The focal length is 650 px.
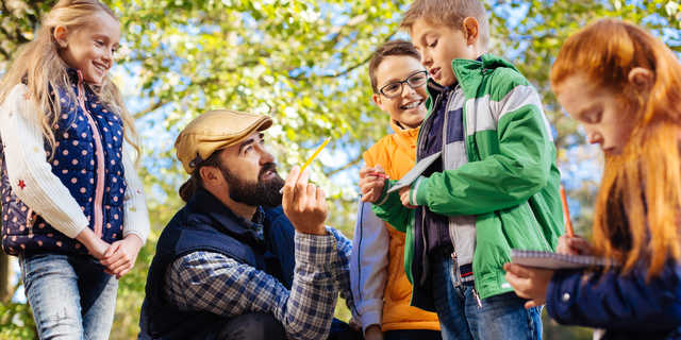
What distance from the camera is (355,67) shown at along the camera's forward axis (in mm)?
8680

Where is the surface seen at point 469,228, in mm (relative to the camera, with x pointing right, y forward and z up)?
(438, 2203, -200)

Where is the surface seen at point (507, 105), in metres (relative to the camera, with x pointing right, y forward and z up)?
(0.57, 2.22, 0.22)

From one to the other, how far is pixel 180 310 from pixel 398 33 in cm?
654

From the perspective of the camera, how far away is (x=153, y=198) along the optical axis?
13227 mm

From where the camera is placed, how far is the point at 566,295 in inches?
61.5

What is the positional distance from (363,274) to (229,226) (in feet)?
2.29

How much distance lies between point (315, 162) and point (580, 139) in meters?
13.6

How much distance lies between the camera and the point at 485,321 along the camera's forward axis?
6.97 ft

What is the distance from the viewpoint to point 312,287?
268cm

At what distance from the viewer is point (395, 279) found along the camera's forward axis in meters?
2.79

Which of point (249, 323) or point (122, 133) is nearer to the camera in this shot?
point (249, 323)

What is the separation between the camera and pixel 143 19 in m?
7.29

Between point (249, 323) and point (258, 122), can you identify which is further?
point (258, 122)

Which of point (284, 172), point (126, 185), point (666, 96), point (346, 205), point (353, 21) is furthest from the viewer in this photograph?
point (346, 205)

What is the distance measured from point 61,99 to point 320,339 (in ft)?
5.20

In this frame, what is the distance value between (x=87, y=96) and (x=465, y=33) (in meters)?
1.82

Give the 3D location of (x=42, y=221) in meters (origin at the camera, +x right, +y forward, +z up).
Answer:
(-1.29, 2.81, -0.22)

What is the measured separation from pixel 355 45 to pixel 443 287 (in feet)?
24.0

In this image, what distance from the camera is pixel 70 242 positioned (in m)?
2.81

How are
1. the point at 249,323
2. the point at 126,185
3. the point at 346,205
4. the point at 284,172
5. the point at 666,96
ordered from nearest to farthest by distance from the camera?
1. the point at 666,96
2. the point at 249,323
3. the point at 126,185
4. the point at 284,172
5. the point at 346,205

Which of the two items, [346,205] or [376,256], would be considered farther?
[346,205]

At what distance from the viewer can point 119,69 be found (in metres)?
9.28
